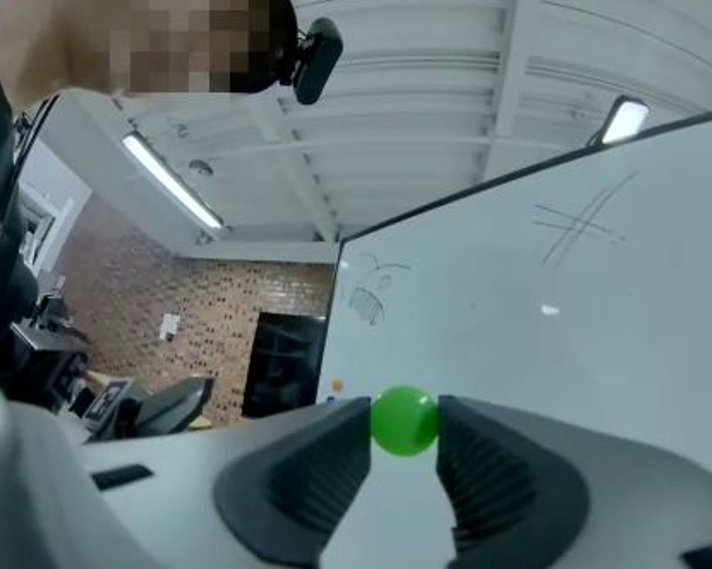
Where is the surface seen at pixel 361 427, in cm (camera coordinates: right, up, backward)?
(0.1, -6.2, -10.6)

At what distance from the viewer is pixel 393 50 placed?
1044 mm

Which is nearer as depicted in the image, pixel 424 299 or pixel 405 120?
pixel 424 299

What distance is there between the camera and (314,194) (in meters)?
2.155

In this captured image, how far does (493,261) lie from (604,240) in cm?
18.6

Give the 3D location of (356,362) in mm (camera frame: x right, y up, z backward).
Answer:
(-3, -172, -569)

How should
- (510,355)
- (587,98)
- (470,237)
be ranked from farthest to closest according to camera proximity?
(587,98)
(470,237)
(510,355)

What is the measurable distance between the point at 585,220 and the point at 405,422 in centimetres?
41.9

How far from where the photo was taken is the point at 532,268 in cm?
35.0

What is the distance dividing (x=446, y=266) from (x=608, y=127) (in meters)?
1.284

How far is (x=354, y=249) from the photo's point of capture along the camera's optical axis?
717 millimetres

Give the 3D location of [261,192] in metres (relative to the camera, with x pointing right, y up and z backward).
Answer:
(-0.911, 0.848, -2.368)

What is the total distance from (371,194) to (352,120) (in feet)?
2.409

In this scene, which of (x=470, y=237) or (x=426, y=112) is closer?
(x=470, y=237)

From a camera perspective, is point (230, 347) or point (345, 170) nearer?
point (345, 170)

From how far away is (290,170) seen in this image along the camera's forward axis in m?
1.826

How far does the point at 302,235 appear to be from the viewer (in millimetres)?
2768

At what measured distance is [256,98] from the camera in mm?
1311

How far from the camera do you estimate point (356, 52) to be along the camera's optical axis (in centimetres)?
108.9

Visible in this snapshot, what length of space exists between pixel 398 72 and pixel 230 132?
4.291ft

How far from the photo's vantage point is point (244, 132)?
1725 millimetres

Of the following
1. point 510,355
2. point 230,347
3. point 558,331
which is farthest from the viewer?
point 230,347

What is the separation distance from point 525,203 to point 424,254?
0.228m
